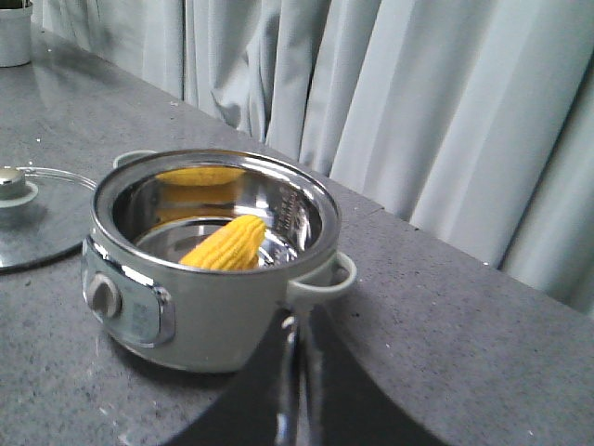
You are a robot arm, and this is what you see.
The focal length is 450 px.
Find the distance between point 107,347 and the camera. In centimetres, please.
43.5 cm

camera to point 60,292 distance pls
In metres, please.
0.487 m

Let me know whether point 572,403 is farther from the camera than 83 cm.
no

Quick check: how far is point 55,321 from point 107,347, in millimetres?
63 mm

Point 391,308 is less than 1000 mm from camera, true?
yes

